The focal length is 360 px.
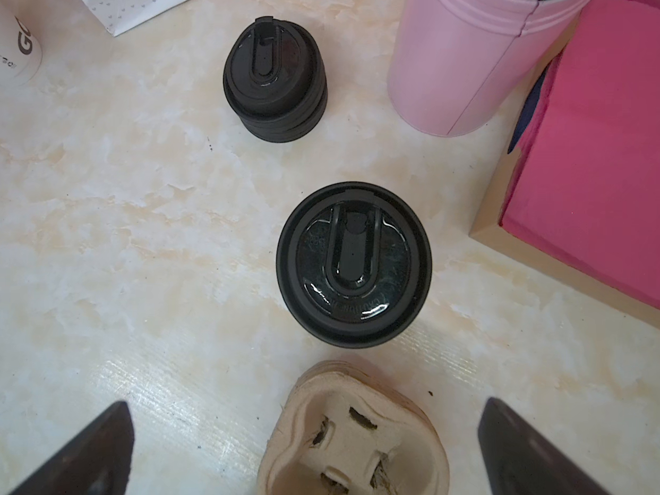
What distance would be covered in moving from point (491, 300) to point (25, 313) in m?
0.422

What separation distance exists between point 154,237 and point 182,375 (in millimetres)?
120

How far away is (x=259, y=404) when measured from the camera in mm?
308

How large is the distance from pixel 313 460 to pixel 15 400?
275 millimetres

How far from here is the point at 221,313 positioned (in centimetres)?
31.6

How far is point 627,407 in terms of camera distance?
0.307 m

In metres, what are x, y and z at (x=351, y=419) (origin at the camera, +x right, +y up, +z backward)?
(0.014, -0.115, -0.268)

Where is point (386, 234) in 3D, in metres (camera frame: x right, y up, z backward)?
(0.030, 0.007, -0.200)

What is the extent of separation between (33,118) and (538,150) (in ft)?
1.544

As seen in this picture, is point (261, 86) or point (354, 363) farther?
point (354, 363)

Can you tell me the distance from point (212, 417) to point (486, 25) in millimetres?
332

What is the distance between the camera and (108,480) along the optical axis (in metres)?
0.087

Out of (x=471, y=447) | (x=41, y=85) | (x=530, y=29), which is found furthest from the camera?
(x=41, y=85)

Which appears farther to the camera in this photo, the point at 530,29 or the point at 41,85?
the point at 41,85

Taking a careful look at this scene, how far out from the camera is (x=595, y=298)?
0.312 meters

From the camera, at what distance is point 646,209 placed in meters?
0.274

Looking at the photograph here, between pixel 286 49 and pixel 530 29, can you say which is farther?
pixel 286 49

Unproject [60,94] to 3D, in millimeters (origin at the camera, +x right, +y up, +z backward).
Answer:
(-283, 149, -341)

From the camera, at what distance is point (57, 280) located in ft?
1.048

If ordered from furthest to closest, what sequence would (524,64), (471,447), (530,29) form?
1. (471,447)
2. (524,64)
3. (530,29)

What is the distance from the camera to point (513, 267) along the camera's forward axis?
320mm

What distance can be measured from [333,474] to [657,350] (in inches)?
10.66

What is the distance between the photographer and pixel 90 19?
350 millimetres
